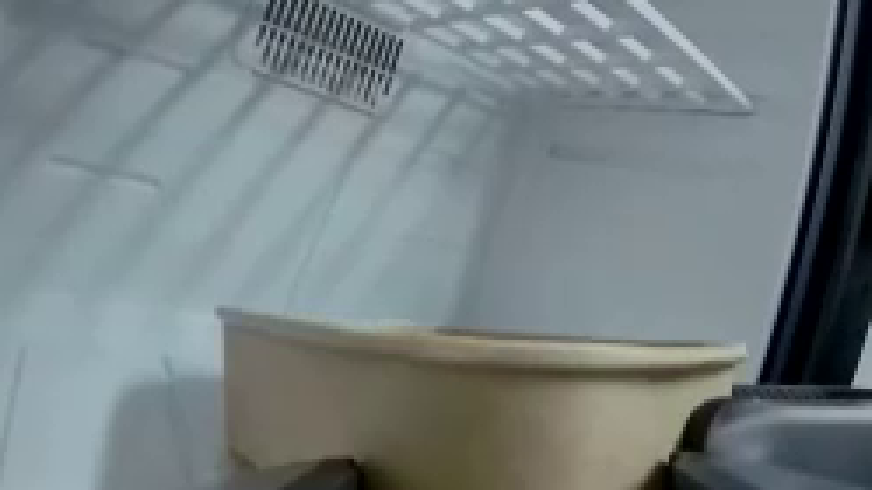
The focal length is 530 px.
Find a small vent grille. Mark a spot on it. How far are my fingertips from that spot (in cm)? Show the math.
Where the fingertips would meet: pixel (541, 451), depth ≈ 11.0 cm
Small vent grille: pixel (302, 43), depth ≈ 28.8 cm
Forward = object depth − fingertip depth = 28.8 − 11.0 = 17.8 cm
Right of the fingertips ≈ -12.5 cm
Down from the fingertips ≈ -15.0 cm
Total distance = √(forward² + right² + down²) = √(17.8² + (-12.5)² + (-15.0)²) = 26.4 cm
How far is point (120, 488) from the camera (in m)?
0.238
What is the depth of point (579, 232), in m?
0.361
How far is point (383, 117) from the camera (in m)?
0.330
